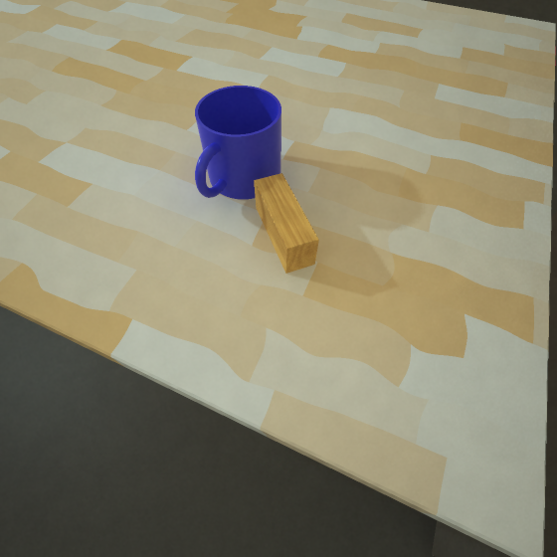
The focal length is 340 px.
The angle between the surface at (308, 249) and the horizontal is 90°.
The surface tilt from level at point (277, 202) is 0°.
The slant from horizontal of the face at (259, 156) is 90°.
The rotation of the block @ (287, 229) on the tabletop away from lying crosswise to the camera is 69°.
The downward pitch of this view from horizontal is 59°.
